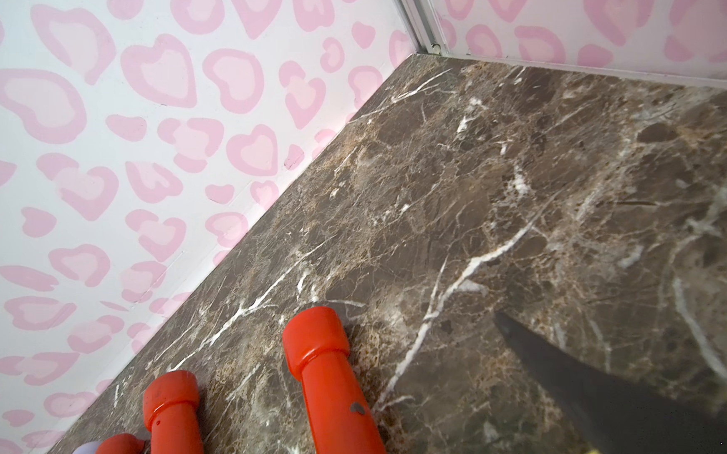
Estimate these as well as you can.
closest to cam between pixel (x=51, y=385) and pixel (x=445, y=338)?
pixel (x=445, y=338)

closest to cam between pixel (x=185, y=109) and pixel (x=397, y=352)?
pixel (x=397, y=352)

What's the camera's distance to pixel (x=237, y=137), in m? Number only.
0.417

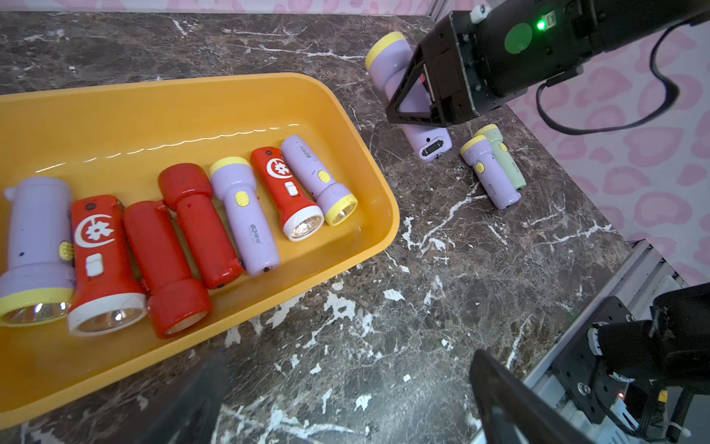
closest to cam between pixel (x=483, y=194) and pixel (x=136, y=239)?
pixel (x=136, y=239)

closest to cam between pixel (x=419, y=234) and pixel (x=422, y=107)?
pixel (x=422, y=107)

What's the camera's distance to pixel (x=61, y=302), in m? Number only.
0.195

